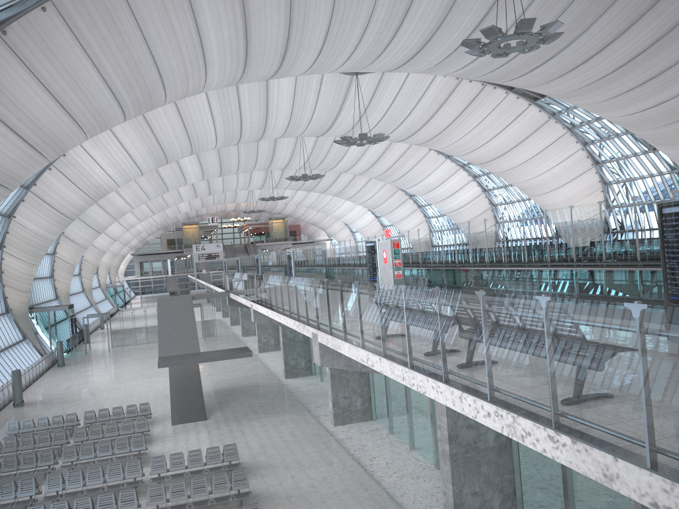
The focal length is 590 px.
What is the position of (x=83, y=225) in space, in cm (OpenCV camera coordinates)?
(-2544, -293, 5838)

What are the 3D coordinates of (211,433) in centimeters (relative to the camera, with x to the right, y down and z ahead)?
(-494, 688, 2265)

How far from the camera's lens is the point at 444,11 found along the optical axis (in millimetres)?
28039

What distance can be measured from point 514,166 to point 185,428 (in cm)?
3997

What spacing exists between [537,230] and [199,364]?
28.6 m

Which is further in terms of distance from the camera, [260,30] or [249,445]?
[260,30]

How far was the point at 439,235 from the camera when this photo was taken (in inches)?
801

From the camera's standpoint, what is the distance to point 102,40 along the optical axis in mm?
22822

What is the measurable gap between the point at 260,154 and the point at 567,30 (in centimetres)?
3810

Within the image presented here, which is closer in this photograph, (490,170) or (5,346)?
(5,346)

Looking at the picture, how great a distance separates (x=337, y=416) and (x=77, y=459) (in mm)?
9184

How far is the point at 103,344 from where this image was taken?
53359 millimetres

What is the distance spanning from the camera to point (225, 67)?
28.2 metres

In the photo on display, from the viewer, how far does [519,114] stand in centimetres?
4772

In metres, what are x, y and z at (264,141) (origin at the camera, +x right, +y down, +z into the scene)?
(-7.68, -11.63, 60.51)

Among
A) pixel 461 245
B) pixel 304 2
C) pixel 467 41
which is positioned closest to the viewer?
pixel 461 245

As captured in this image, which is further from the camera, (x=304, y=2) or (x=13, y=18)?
(x=304, y=2)

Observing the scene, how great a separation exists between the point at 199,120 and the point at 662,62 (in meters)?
29.5

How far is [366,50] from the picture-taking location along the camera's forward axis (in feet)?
99.7

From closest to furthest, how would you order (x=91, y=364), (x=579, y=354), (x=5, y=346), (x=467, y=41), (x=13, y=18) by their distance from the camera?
(x=579, y=354)
(x=13, y=18)
(x=467, y=41)
(x=5, y=346)
(x=91, y=364)

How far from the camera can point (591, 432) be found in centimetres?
421

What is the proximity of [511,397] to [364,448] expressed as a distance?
15.5m

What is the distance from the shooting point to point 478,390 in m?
5.76
